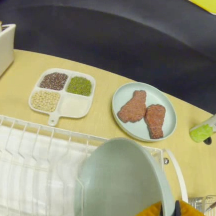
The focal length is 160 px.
Question: Depth of the plate @ (117, 190) from the viewer?
A) 10.7 cm
B) 69.3 cm
C) 37.2 cm
D) 20.0 cm
Answer: D)

Question: The pale dish @ (144, 111) further away than the point at (76, 127)?
A) No
B) Yes
Answer: B)

Question: Find which of the wooden table @ (206, 165) and the point at (214, 66) lies farther from the camera.
A) the wooden table @ (206, 165)
B) the point at (214, 66)
Answer: B)

Question: Could you estimate how far the point at (94, 34) is from the camera?
A) 71.9 cm
B) 51.1 cm
C) 142.0 cm
D) 101.0 cm
Answer: B)

Question: The point at (141, 55): more than 86 cm from the lens or not?
A) Yes
B) No
Answer: B)

Question: What's the z-distance of the point at (71, 124) from the camera?
A) 21.8 cm
B) 39.4 cm
Answer: B)

Question: If I'm looking through this camera, how far away is the point at (71, 108)?
A) 24.6 cm
B) 41.6 cm
Answer: B)

